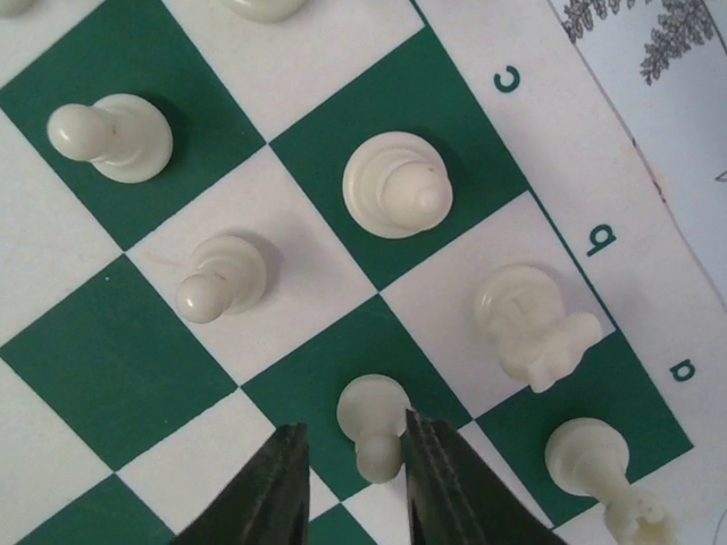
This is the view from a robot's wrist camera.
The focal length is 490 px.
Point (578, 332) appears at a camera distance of 0.078 metres.
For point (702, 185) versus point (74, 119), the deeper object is point (702, 185).
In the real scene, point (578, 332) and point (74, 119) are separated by 0.084 metres, point to point.
